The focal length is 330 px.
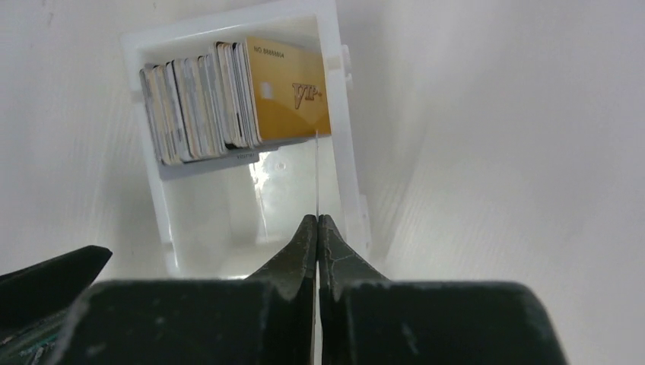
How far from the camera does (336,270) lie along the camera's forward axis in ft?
0.274

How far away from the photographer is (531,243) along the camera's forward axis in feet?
0.818

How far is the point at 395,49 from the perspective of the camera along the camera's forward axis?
0.238m

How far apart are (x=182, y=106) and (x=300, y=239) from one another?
11.8 cm

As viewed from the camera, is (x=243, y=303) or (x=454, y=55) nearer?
(x=243, y=303)

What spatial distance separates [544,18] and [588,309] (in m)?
0.219

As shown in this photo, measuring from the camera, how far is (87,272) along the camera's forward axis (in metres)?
0.203

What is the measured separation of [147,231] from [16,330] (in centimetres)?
10.9

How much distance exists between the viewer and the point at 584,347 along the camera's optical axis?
257 millimetres

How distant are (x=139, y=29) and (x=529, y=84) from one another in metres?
0.297

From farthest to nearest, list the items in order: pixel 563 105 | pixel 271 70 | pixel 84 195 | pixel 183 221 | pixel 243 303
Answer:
pixel 84 195, pixel 563 105, pixel 183 221, pixel 271 70, pixel 243 303

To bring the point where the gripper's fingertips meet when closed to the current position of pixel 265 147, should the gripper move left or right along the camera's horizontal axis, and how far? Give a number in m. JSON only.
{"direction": "left", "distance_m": 0.031}

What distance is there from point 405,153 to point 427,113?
3.3 centimetres

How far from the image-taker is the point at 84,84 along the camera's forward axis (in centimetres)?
27.1

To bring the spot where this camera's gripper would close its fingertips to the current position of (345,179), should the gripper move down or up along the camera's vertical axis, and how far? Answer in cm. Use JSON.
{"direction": "up", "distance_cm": 1.9}

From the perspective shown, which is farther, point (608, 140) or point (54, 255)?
point (54, 255)

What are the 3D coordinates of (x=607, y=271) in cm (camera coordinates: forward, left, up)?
(24.6, -21.6, -6.6)

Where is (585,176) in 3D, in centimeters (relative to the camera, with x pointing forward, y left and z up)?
(23.7, -19.3, 0.6)

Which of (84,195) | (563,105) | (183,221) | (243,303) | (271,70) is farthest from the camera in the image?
(84,195)

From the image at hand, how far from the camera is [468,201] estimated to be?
0.250 m

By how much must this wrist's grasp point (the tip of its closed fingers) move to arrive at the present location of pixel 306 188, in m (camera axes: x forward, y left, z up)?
(0.112, 0.010, 0.013)

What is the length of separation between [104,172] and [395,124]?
24.7 centimetres

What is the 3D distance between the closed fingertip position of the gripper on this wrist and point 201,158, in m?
0.085

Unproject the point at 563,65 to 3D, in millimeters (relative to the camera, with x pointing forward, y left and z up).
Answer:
(227, -169, 83)

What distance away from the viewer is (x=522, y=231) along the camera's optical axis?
9.79 inches

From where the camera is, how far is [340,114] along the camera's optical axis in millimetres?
177
